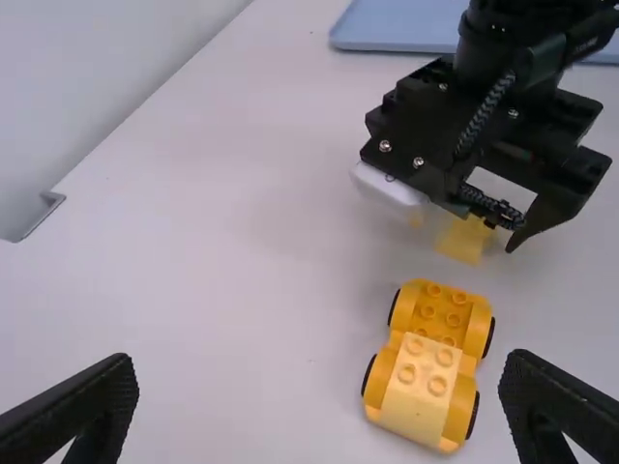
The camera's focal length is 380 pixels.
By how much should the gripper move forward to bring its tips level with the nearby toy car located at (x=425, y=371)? 7.5 cm along the approach axis.
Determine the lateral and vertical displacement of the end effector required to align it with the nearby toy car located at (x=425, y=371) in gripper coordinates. You'd move 5.6 cm right and 7.8 cm down.
